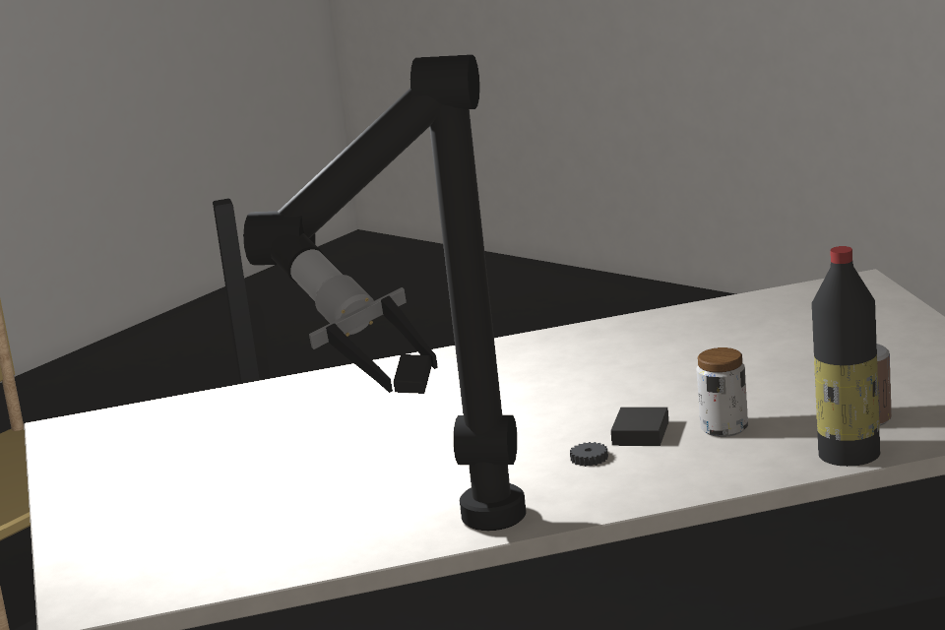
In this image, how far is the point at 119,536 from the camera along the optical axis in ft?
9.313

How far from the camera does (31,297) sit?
6155 mm

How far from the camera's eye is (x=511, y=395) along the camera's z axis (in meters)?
3.187

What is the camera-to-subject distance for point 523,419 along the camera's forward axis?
3088mm

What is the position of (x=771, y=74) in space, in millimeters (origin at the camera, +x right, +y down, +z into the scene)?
(882, -711, 5837)

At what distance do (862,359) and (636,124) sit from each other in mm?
3533

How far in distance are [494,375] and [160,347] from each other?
371.9 centimetres

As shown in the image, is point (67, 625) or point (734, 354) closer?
point (67, 625)

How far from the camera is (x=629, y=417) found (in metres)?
2.988

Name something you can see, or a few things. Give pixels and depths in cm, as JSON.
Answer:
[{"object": "bottle", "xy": [846, 365], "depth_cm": 275.9}, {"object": "jar", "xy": [722, 392], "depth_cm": 291.9}]

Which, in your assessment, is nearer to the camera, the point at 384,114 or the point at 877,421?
the point at 384,114

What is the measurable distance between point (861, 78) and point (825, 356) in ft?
9.931

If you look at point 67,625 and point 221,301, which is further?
point 221,301

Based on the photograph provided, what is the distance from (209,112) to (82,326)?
2.779 ft

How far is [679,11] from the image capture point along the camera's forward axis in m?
5.978

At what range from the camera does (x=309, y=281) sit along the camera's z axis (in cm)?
248.2

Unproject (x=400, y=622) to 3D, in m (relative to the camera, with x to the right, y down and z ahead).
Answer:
(-0.162, 0.689, 4.425)

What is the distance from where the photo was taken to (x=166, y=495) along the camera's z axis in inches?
116.39
